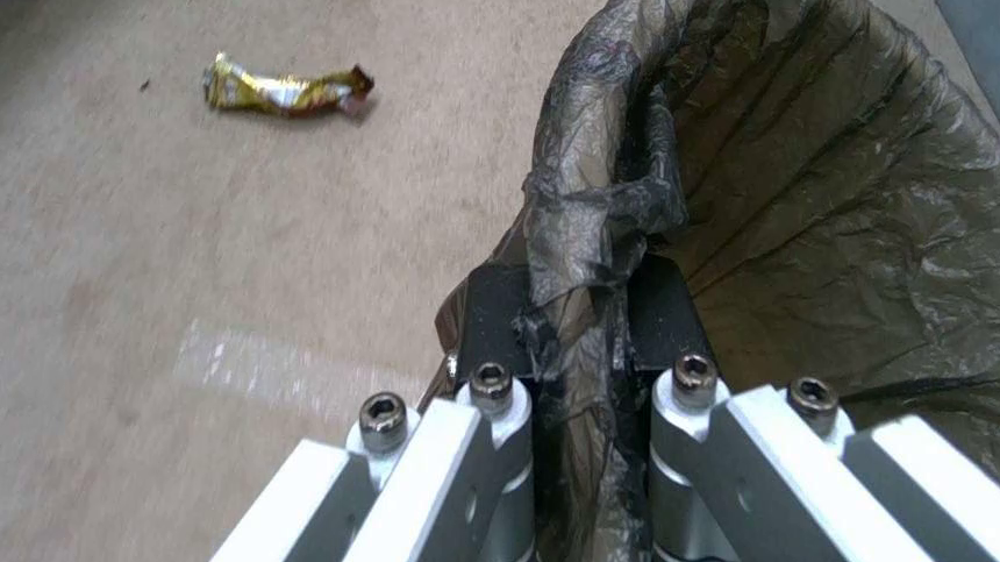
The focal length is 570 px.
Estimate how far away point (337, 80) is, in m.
0.662
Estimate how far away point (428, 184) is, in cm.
64.3
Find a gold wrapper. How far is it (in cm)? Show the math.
Position in the image: (231, 87)
Opposite edges: (203, 78), (365, 95)
Span in the image = √((365 - 203)² + (95 - 78)²) = 163 px
Real span ≈ 17.7 cm
Depth = focal length × real span / span in the image = 570 × 17.7 / 163 = 61.9 cm
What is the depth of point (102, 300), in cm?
50.5
